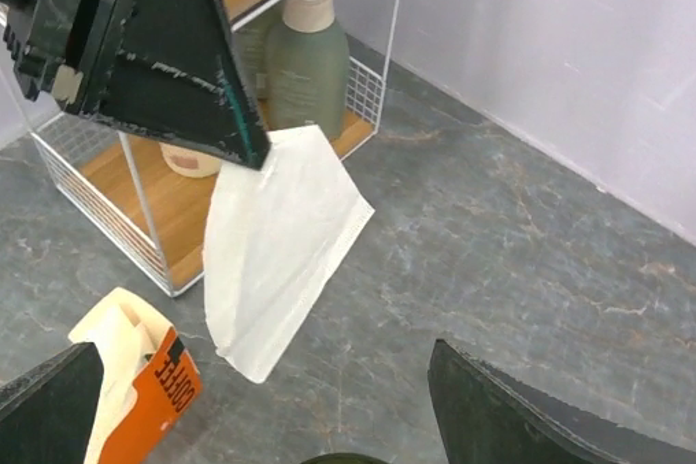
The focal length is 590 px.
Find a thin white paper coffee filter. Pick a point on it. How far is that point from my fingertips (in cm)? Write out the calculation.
Where the fingertips would meet: pixel (263, 357), depth ≈ 14.9 cm
Thin white paper coffee filter: pixel (292, 211), depth ≈ 26.1 cm
Forward = object depth − fingertip depth = 26.1 − 14.9 = 11.2 cm
Right of the fingertips ≈ 1.1 cm
Down from the fingertips ≈ -5.1 cm
Straight-line distance = √(forward² + right² + down²) = √(11.2² + 1.1² + (-5.1)²) = 12.4 cm
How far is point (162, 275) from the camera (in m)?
0.556
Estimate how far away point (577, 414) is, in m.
0.097
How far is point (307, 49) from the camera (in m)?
0.541
